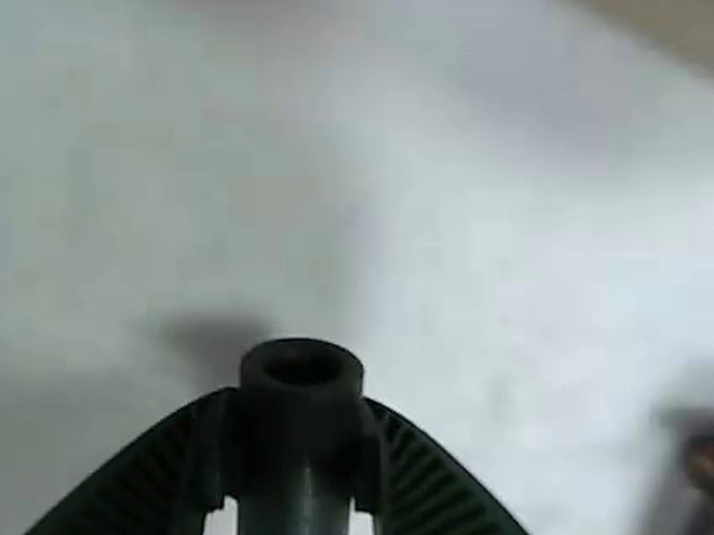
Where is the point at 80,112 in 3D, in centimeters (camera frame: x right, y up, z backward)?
(-4.3, 2.4, -11.8)

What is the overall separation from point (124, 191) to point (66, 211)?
1.1 centimetres

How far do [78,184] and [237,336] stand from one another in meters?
0.036

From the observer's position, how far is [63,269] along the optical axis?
0.419ft

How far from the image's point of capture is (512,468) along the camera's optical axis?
5.56 inches

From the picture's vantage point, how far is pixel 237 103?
0.386 feet

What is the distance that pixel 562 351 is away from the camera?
13.3cm

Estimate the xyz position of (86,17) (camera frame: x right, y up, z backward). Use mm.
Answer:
(-40, 37, -113)

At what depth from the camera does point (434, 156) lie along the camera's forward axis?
0.121 meters

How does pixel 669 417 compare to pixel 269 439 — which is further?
pixel 669 417

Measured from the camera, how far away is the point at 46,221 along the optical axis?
0.125m

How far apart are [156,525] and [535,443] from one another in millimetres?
74

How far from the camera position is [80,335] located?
132 mm

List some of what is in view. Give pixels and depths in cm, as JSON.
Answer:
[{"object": "copper-headed bolt", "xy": [706, 532], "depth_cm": 13.7}, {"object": "black sleeve", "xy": [299, 463], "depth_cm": 11.2}, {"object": "counter", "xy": [5, 161], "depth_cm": 12.1}]

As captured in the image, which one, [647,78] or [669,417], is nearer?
[647,78]

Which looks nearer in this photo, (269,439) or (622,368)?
(269,439)

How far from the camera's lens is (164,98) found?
11.8 centimetres
